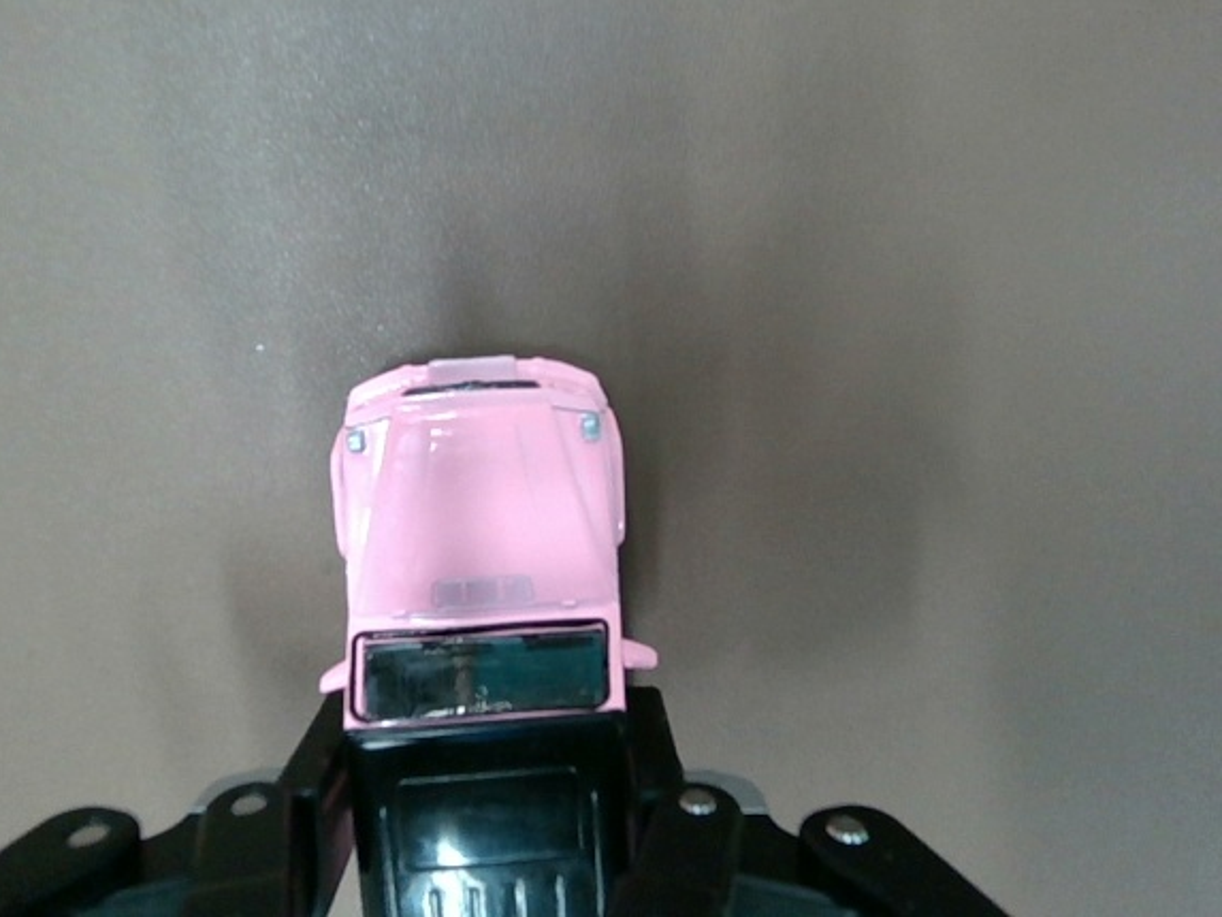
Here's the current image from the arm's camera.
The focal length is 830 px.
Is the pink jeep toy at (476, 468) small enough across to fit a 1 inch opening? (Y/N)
N
